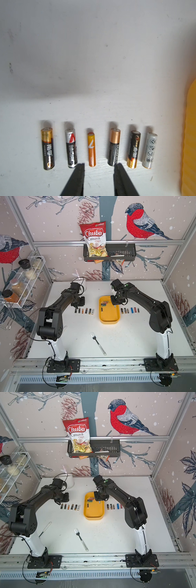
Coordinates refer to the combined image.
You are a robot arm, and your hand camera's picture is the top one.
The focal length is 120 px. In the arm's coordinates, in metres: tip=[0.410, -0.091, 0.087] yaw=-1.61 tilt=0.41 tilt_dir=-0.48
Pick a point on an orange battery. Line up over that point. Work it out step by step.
Orange battery: pixel (91, 149)
Going straight down, the gripper lands at: (91, 137)
Error right in the image ≈ 0.000 m
Error up in the image ≈ -0.016 m
Image right, in the arm's axes = (cos(yaw), sin(yaw)) = (cos(-1.61), sin(-1.61)) = (-0.039, -0.999)
Image up, in the arm's axes = (-sin(yaw), cos(yaw)) = (0.999, -0.039)
Move = error right × image right + error up × image up = 0.000 × (-0.039, -0.999) + (-0.016) × (0.999, -0.039) = (-0.016, 0.001) m
Target = tip + move = (0.410, -0.091) + (-0.016, 0.001) = (0.394, -0.090) m
Distance to move = √((-0.016)² + 0.001²) = 0.016 m
Lined up already (within 0.02 m)? 0.016 < 0.02, so yes
